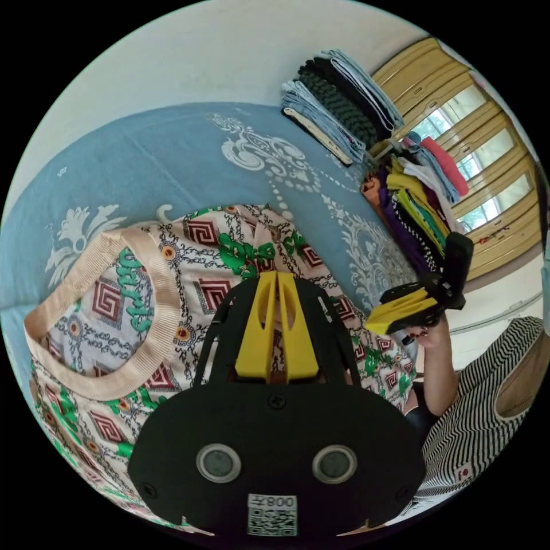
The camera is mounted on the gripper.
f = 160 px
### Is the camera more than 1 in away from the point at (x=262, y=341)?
yes

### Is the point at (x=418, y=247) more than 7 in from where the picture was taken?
yes

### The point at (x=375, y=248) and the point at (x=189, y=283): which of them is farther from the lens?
the point at (x=375, y=248)

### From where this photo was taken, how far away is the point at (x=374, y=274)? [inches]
around 11.2 in

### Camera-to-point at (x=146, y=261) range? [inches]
around 4.7 in

